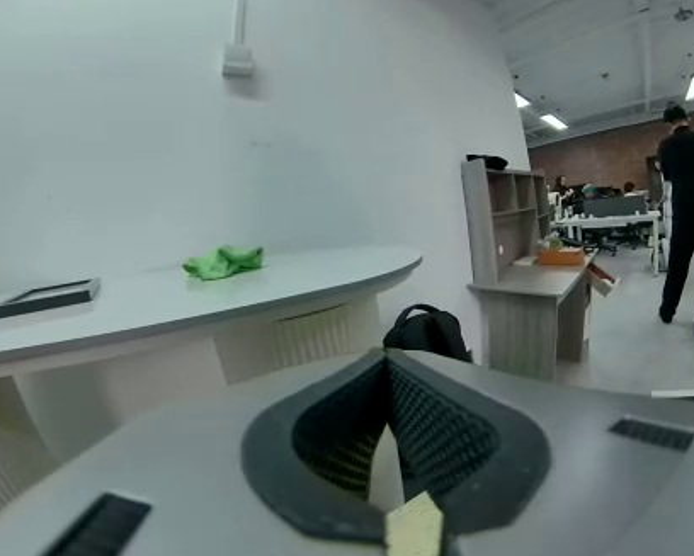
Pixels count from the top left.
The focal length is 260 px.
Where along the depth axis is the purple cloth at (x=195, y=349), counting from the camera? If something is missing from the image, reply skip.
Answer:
skip
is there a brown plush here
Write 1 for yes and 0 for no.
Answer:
0
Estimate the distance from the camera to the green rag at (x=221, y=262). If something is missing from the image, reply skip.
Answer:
~370 mm
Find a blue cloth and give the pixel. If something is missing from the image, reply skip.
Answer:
skip
